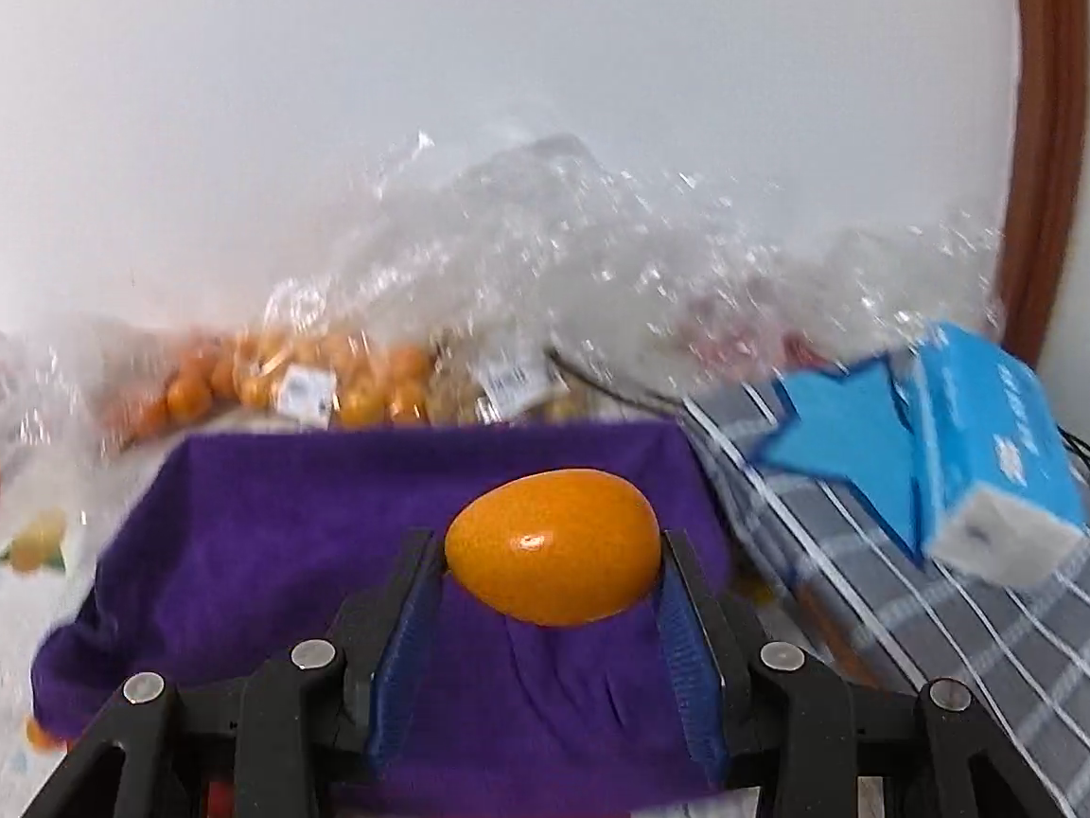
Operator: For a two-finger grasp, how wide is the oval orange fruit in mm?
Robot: 40 mm.
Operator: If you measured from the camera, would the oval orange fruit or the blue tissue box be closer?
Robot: The oval orange fruit.
